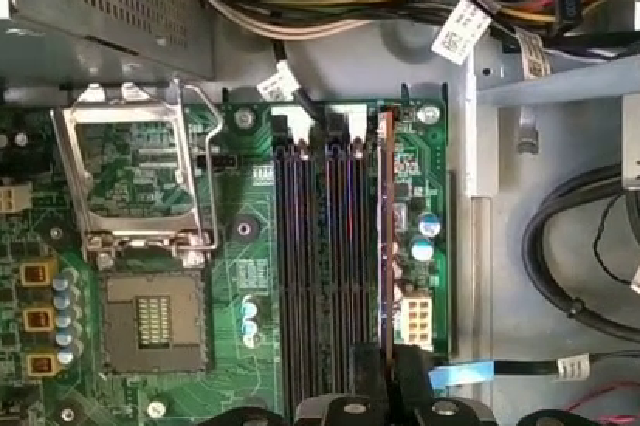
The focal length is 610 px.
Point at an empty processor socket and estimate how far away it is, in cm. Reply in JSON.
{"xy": [160, 330], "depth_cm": 24.5}
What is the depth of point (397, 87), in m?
0.249
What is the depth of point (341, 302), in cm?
24.0
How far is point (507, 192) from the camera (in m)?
0.257
